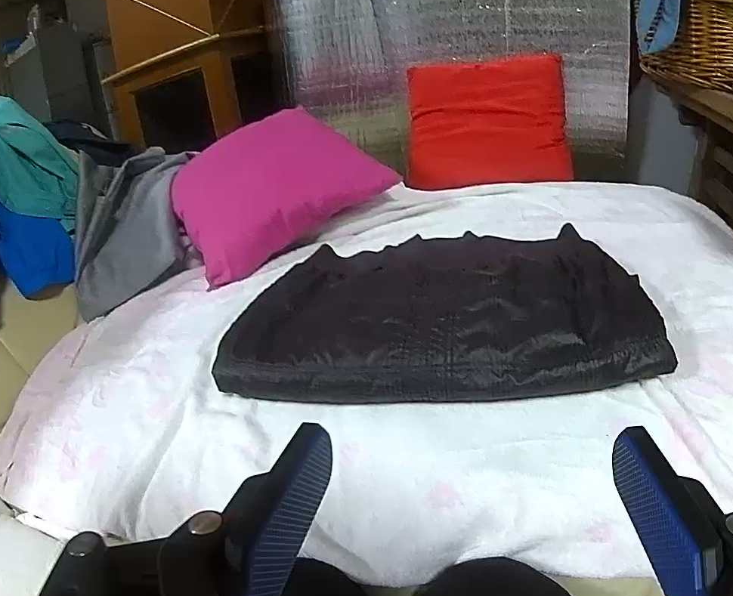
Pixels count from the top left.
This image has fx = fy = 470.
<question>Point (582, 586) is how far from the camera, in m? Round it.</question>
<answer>0.31 m</answer>
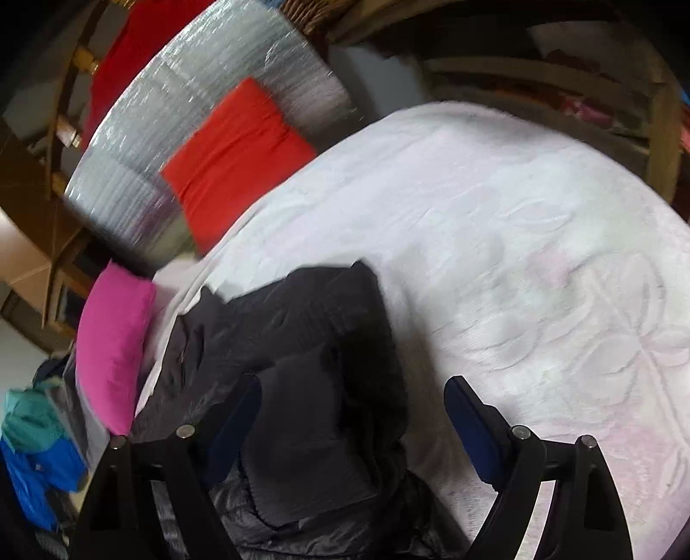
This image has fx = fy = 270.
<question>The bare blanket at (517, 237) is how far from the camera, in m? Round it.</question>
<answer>0.16 m</answer>
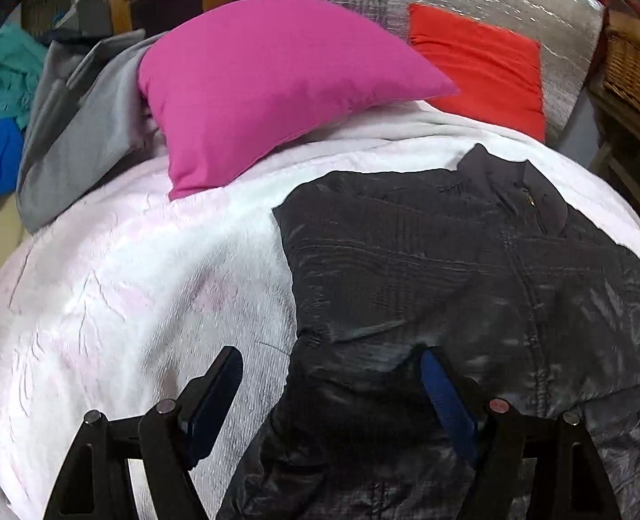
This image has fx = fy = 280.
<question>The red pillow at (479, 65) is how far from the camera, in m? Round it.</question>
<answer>0.48 m</answer>
